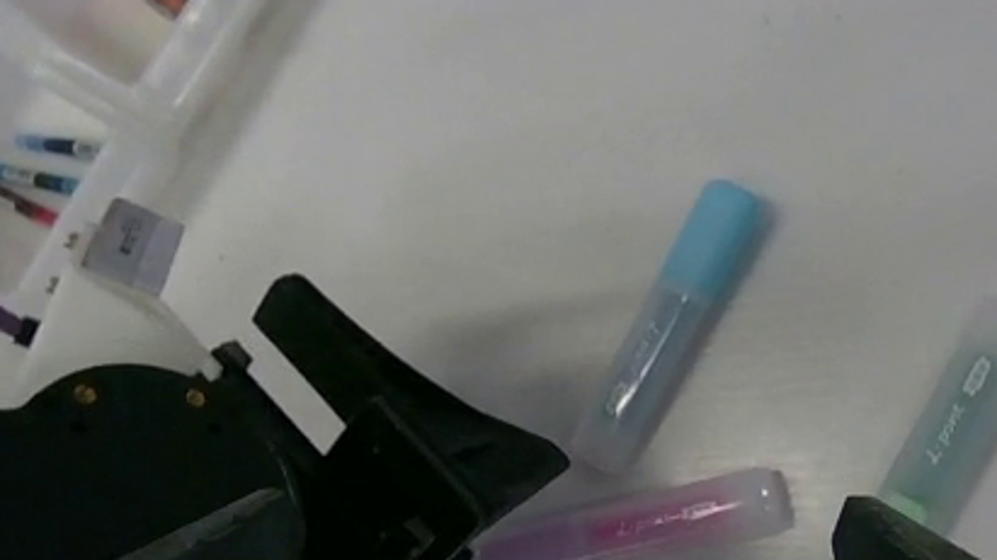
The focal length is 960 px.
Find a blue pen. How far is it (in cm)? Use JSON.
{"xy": [719, 233], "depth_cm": 34.8}
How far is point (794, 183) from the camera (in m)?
0.358
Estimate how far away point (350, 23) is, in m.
0.467
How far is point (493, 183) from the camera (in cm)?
41.5
